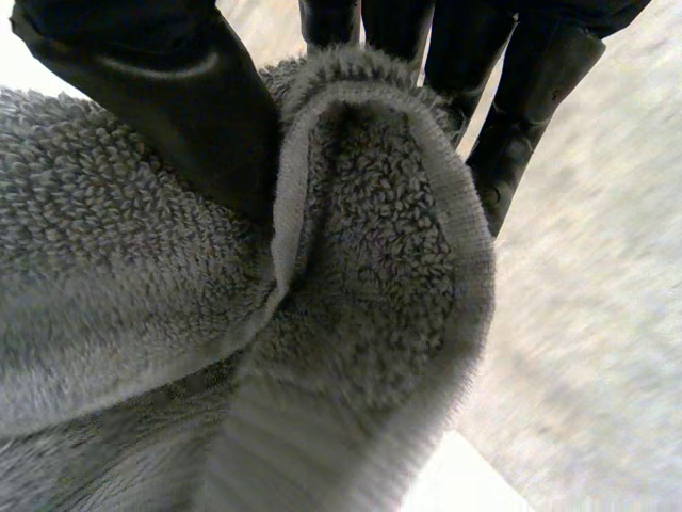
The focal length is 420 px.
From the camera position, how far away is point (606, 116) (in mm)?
538

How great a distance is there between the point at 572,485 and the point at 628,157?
451 mm

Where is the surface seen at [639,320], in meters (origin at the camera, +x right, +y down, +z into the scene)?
(0.387, 0.087, 0.532)

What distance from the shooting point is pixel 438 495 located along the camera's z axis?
55.3cm

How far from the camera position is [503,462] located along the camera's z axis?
2.051 feet

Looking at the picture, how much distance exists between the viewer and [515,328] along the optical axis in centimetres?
60.8

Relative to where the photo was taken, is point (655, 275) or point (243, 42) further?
point (243, 42)

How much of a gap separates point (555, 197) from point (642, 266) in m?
0.135

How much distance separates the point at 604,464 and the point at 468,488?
0.183 metres

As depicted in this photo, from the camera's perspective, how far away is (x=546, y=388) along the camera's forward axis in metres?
0.591

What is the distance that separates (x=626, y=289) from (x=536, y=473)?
0.292 metres

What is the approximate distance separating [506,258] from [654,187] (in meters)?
0.197

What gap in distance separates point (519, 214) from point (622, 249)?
0.134m

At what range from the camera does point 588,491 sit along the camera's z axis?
570 mm

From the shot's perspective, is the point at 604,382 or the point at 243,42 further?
the point at 243,42

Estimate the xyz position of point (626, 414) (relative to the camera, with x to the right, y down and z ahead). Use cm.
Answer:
(37.8, 21.2, 54.5)

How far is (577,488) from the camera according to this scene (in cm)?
57.6

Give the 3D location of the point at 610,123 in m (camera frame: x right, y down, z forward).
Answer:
(0.352, -0.167, 0.537)

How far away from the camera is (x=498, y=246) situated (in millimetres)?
615

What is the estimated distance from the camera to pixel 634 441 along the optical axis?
21.31 inches
